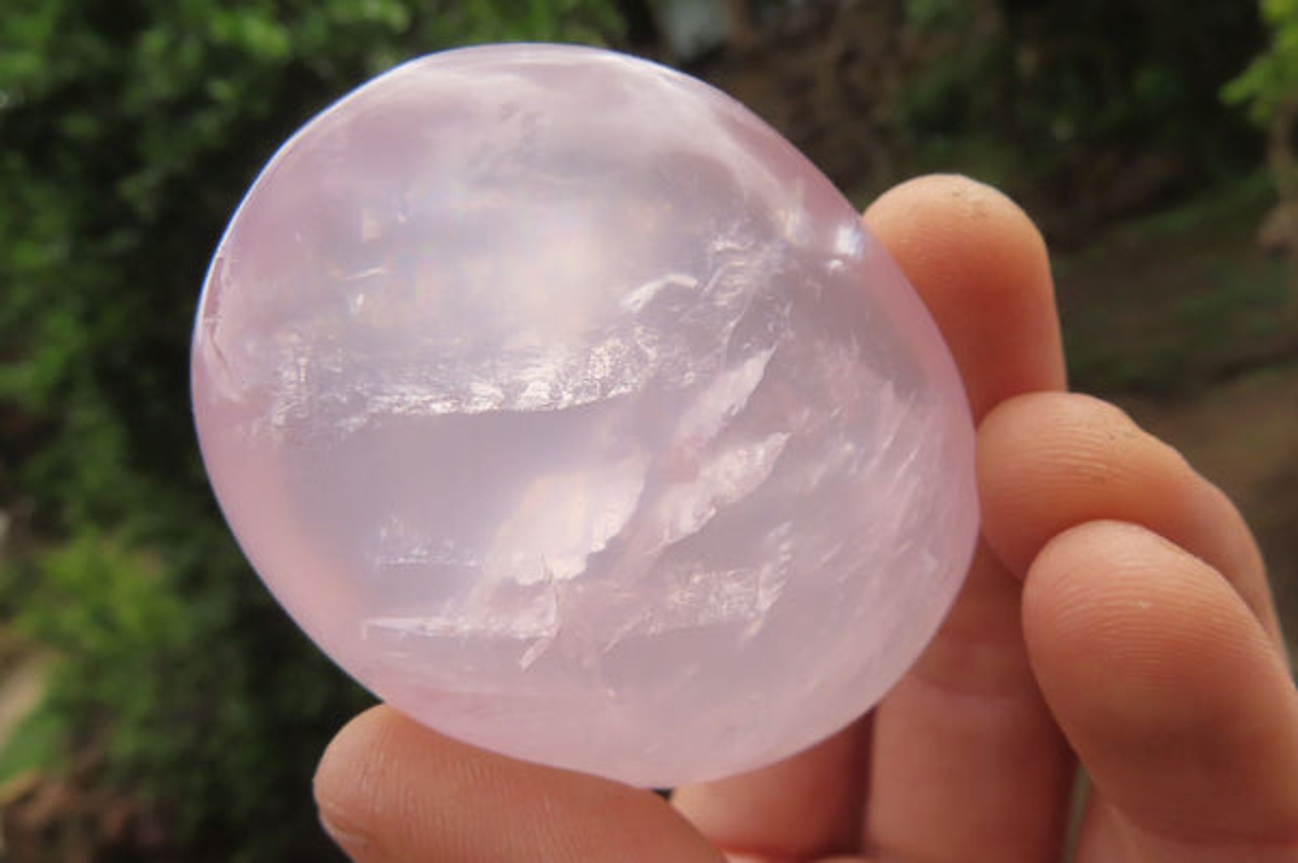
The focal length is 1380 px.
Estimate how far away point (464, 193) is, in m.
0.109
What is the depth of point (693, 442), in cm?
10.5
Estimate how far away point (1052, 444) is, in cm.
11.8
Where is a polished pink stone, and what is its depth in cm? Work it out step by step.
Position in the image: (583, 416)
Opposite edges: (258, 182), (920, 649)
Size in the image = √((920 − 258)² + (649 − 182)²) = 810 px
Real size ≈ 6.4 cm
Distance = focal length × real size / size in the image = 1380 × 6.4 / 810 = 10.9 cm
